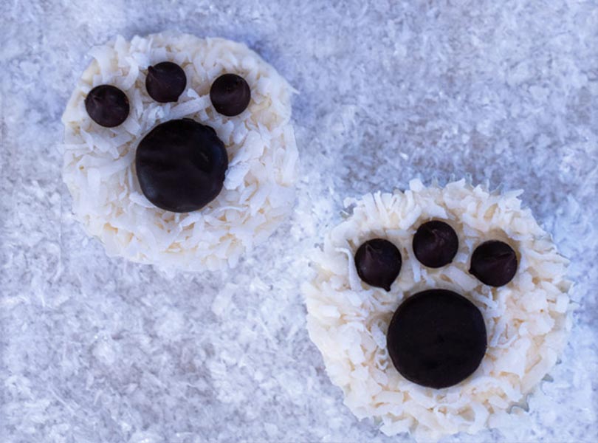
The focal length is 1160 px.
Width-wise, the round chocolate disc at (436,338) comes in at 30 millimeters.
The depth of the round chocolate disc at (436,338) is 347 millimeters.
